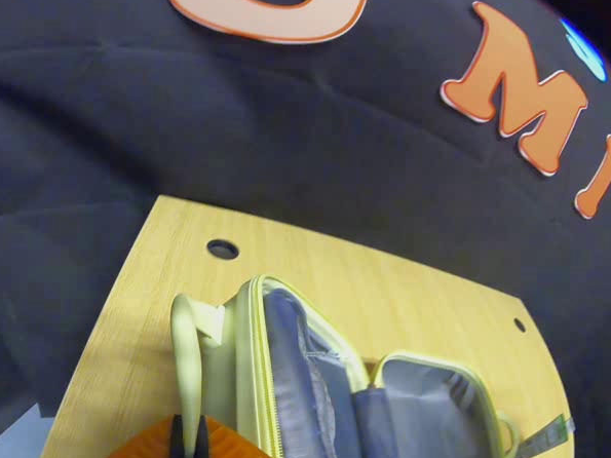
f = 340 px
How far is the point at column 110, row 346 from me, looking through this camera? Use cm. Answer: 29.7
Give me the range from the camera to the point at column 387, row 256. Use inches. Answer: 31.3
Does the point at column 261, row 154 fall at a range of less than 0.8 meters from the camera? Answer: Yes
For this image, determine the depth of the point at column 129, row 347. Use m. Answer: 0.310
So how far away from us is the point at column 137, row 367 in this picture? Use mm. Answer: 290
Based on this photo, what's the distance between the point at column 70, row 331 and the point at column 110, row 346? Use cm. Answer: 48.4
